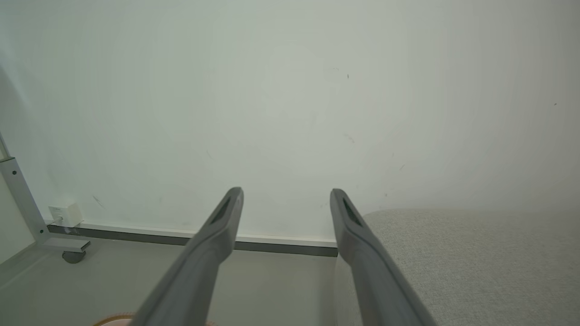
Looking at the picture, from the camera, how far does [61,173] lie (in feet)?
2.585

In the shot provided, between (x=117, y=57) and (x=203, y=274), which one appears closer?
(x=203, y=274)

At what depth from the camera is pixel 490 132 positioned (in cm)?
57.4

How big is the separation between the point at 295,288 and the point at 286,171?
364mm

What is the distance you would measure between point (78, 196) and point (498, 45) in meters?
1.394

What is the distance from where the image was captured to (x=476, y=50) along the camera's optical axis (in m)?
0.503

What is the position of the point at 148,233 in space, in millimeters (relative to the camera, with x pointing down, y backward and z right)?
(201, -841, -529)

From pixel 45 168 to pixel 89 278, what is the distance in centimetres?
45.5

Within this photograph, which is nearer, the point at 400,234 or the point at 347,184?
the point at 400,234

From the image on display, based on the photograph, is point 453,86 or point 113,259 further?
point 113,259

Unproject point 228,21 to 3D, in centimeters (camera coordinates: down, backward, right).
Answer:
(-40.0, -54.6, -14.8)

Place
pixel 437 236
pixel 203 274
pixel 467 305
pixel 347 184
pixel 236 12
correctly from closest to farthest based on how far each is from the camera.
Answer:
1. pixel 203 274
2. pixel 467 305
3. pixel 437 236
4. pixel 236 12
5. pixel 347 184

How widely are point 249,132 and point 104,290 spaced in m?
0.667

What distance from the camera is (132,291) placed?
66.9cm

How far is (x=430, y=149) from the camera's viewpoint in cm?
61.4

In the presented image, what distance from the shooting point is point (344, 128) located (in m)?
0.619

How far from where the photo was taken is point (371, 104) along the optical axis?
0.585 m

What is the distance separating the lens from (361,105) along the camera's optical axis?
0.589 meters

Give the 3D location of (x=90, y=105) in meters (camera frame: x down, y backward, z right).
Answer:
(-0.236, -0.672, -0.613)

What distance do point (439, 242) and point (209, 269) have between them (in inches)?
14.79

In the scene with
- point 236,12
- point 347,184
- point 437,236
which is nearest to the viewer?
point 437,236

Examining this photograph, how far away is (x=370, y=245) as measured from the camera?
75 millimetres

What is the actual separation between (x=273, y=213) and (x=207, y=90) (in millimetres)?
430
